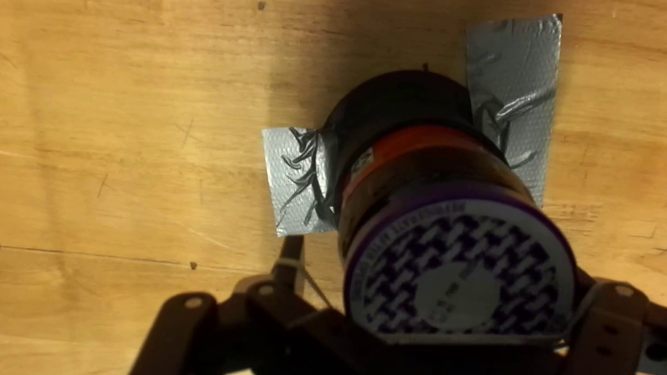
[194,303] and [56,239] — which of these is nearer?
[194,303]

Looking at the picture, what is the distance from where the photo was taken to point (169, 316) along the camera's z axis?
10.1 cm

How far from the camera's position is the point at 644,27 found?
208 millimetres

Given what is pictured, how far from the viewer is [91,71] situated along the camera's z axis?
232 mm

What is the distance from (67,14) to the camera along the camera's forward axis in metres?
0.22

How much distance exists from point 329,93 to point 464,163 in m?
0.12

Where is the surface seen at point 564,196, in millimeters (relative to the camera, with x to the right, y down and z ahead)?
(139, 5, 243)

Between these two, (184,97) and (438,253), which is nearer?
(438,253)

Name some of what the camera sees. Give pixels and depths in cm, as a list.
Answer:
- jam jar (456, 243): 11.3 cm

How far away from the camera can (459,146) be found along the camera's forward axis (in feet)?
0.47

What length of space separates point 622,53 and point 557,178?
0.07 metres

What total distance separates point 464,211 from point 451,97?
12.0cm

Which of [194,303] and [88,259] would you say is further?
[88,259]

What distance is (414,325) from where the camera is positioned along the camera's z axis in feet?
0.40

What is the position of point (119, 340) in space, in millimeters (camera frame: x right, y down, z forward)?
(-160, 114, 303)

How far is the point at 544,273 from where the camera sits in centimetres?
11.5

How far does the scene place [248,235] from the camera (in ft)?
0.87

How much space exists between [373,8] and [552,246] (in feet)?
0.50
